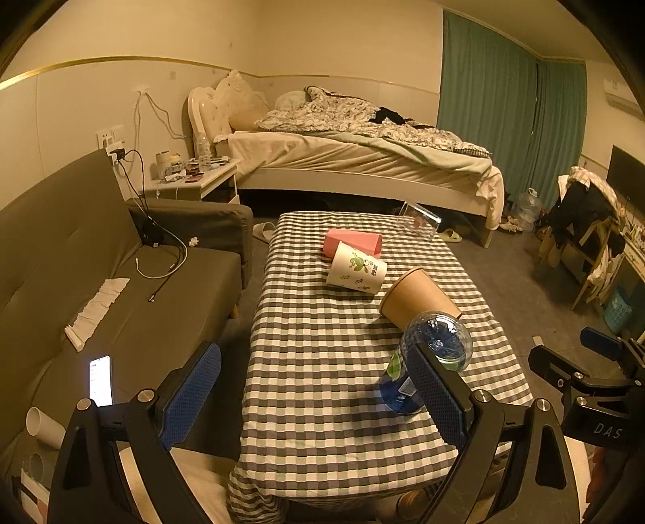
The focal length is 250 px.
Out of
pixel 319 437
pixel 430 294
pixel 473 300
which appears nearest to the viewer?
pixel 319 437

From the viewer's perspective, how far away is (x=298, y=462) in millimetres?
195

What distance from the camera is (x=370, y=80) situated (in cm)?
207.6

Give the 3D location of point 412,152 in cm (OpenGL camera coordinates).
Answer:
(59.1, 73.7, -125.8)

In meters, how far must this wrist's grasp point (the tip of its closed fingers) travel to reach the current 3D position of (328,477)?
0.170

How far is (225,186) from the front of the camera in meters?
1.370

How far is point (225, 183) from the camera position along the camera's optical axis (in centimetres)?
134.6

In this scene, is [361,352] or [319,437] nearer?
[319,437]

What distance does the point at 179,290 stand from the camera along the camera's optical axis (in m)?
0.668

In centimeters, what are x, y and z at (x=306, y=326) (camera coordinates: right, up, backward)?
(-0.9, -6.9, -33.6)

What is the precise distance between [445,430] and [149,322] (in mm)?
703

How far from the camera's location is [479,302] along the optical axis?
0.379m

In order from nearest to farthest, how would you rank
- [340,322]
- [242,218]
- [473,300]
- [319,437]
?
[319,437], [340,322], [473,300], [242,218]

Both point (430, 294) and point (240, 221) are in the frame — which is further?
point (240, 221)

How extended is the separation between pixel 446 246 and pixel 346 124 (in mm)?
1225

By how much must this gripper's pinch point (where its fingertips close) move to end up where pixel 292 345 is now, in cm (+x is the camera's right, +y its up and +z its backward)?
(-2.6, -5.5, -18.2)

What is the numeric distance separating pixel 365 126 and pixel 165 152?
121.7 cm

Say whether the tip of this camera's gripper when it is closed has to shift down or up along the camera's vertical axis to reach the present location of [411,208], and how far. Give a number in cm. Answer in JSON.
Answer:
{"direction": "up", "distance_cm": 19.7}

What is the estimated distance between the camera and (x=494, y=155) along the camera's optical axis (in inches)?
92.65

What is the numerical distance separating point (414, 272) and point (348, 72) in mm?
2868

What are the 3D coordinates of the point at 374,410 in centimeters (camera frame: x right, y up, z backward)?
(6.8, -15.0, -24.3)

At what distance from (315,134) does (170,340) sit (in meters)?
1.347

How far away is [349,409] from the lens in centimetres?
24.5

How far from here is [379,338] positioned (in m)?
0.325

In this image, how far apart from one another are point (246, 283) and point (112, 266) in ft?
1.806

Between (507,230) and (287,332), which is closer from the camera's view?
(287,332)

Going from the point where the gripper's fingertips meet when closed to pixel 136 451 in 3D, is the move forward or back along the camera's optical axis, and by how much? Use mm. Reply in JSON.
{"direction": "back", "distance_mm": 90}
